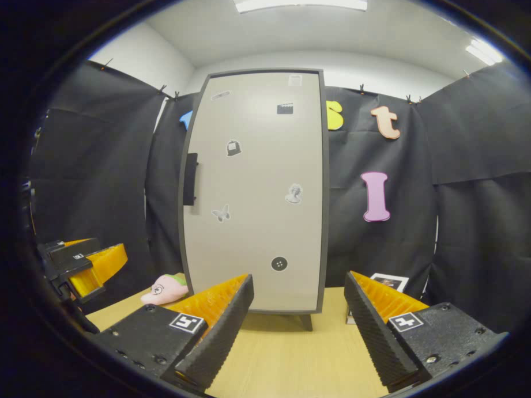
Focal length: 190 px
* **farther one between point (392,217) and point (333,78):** point (333,78)
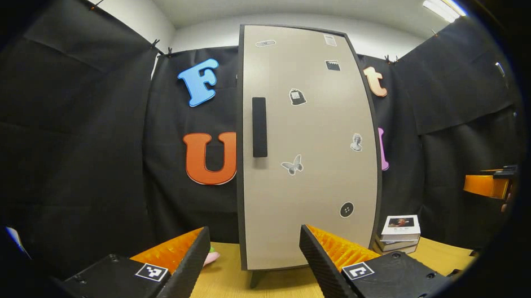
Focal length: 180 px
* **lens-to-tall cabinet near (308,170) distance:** 40.9 cm
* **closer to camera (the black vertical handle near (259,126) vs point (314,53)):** the black vertical handle near (259,126)
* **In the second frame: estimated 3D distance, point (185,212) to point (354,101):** 88.8 cm
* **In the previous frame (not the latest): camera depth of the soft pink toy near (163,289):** 59.9 cm
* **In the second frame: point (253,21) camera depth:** 131.6 cm
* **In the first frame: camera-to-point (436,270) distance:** 68.6 cm
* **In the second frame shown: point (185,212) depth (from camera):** 77.5 cm
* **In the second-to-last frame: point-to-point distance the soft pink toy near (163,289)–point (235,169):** 63.7 cm
